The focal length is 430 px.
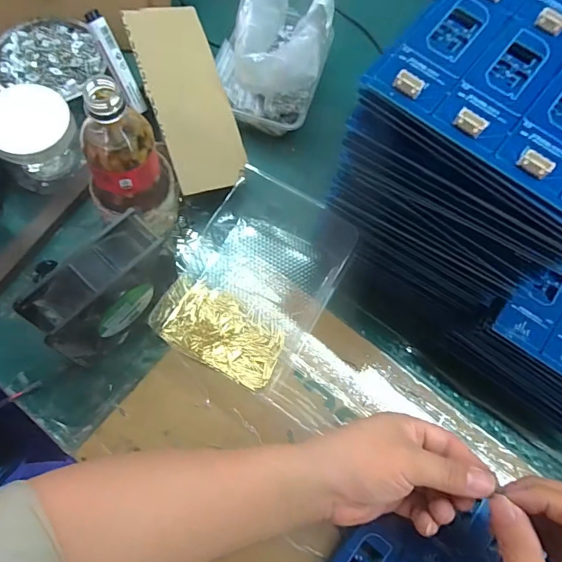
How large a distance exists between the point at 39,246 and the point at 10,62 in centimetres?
21.2

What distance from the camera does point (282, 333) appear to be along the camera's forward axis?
1.372 ft

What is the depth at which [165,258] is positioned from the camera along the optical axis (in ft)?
1.159

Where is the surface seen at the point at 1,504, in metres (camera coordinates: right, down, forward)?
(-0.197, 0.156, 0.269)

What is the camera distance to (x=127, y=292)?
1.095 feet

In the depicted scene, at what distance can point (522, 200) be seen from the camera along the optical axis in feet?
0.877

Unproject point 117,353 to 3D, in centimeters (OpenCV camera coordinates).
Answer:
(-15.9, 7.0, 39.0)

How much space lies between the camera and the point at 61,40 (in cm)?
47.0

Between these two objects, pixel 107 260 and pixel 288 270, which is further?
pixel 288 270

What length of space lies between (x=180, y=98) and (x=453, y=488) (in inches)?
18.06

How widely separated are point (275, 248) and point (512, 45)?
0.815 feet

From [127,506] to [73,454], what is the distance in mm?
96

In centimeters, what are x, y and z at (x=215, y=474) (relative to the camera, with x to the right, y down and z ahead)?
(-5.1, 14.7, 31.0)

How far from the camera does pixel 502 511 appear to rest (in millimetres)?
291

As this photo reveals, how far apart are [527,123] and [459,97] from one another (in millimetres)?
41

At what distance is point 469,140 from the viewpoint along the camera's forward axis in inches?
10.29

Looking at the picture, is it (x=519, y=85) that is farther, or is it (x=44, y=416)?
(x=44, y=416)

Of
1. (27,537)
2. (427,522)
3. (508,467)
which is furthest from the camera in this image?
(508,467)

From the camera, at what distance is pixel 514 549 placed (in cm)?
27.9

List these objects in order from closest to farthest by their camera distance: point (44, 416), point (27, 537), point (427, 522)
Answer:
point (27, 537) → point (427, 522) → point (44, 416)

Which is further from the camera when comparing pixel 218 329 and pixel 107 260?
pixel 218 329

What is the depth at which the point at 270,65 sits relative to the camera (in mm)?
433

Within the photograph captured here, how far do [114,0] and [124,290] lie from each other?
38.4 centimetres
